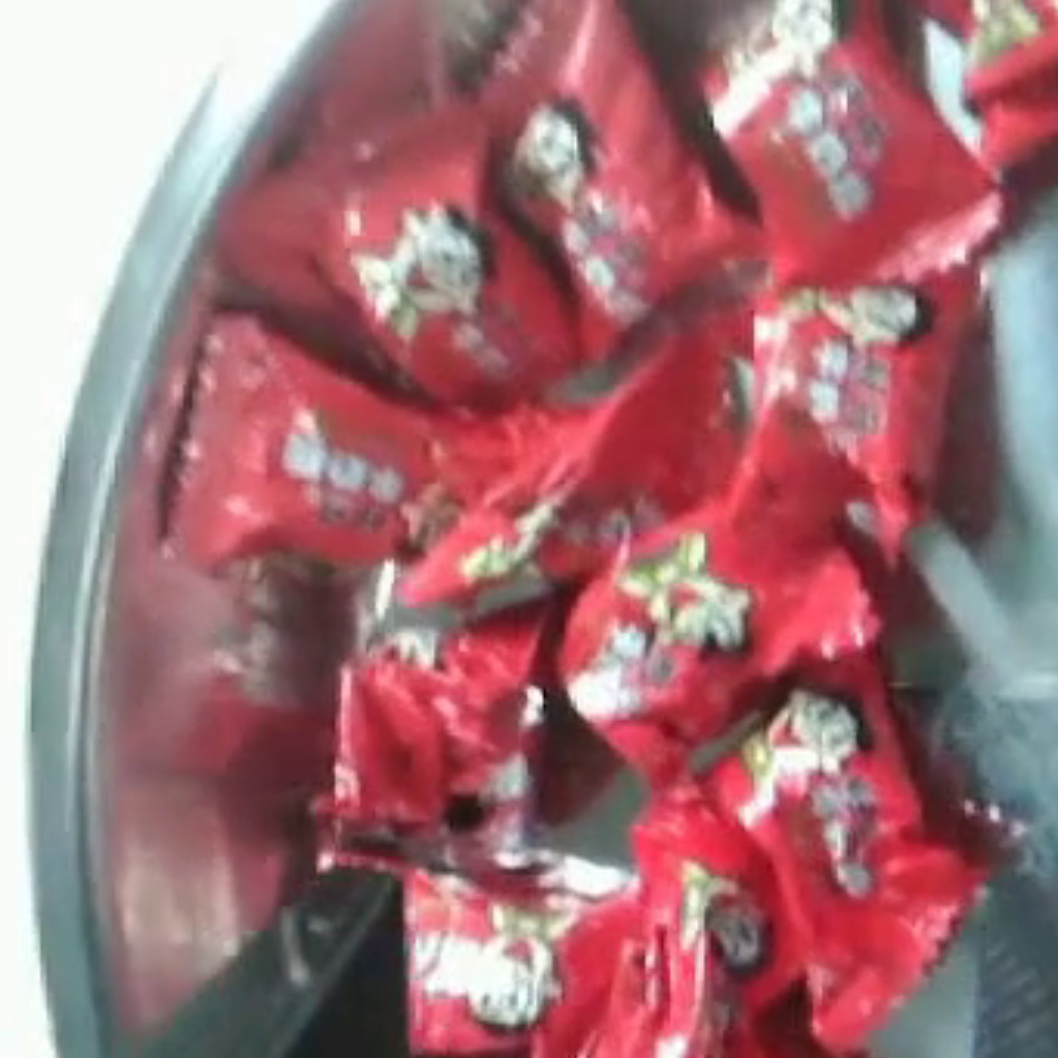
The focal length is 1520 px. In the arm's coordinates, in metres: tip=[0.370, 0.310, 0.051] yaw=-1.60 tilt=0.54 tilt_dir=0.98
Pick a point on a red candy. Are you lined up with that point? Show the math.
Red candy: at (870, 190)
Spot straight below the gripper: (898, 841)
Offset right in the image ~ -0.008 m
Offset up in the image ~ 0.070 m
Image right, in the arm's axes = (cos(yaw), sin(yaw)) = (cos(-1.60), sin(-1.60)) = (-0.029, -1.000)
Image up, in the arm's axes = (-sin(yaw), cos(yaw)) = (1.000, -0.029)
Move = offset right * image right + offset up * image up = -0.008 * (-0.029, -1.000) + 0.070 * (1.000, -0.029) = (0.070, 0.006) m
Target = tip + move = (0.370, 0.310) + (0.070, 0.006) = (0.440, 0.316) m
Length of the move = sqrt(0.070**2 + 0.006**2) = 0.070 m
Lined up (within 0.02 m)? 0.070 >= 0.02, so no
